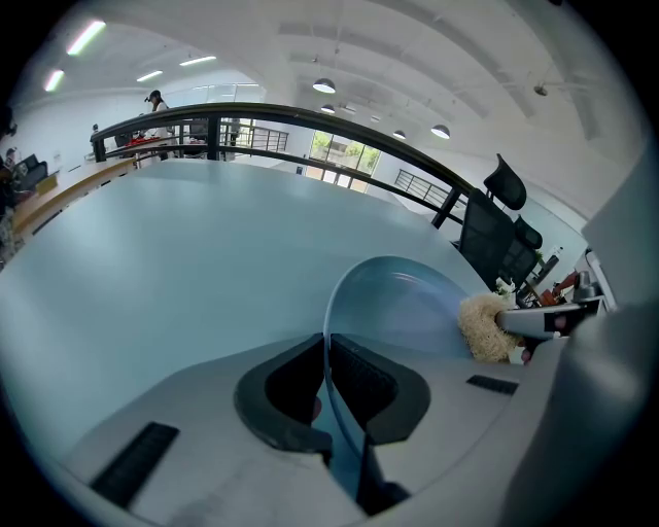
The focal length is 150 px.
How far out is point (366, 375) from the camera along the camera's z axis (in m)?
0.066

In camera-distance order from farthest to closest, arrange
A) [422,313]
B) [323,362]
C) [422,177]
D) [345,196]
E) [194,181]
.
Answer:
[422,177], [345,196], [194,181], [422,313], [323,362]

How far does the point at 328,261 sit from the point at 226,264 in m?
0.125

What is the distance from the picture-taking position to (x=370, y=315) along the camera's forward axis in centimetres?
14.8

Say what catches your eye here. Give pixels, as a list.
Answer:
- sponge (482, 324)

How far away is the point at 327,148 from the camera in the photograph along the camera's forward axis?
17.913 feet

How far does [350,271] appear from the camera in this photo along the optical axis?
0.151 m

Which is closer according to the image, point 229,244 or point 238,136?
point 229,244

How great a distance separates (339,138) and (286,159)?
6215 mm

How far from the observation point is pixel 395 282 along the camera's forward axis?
0.183 m

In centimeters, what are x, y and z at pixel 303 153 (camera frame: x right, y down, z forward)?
(-101.9, -422.5, 558.6)

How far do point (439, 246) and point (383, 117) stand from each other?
22.036 feet

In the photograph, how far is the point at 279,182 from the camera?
0.411 meters

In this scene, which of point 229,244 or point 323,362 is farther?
point 229,244

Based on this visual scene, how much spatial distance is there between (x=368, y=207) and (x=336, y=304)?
39.0cm

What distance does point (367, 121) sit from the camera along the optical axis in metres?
4.609

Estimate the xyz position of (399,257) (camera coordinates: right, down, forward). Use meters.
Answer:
(0.091, 0.001, 0.188)

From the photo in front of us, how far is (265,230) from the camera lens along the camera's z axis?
21.9cm
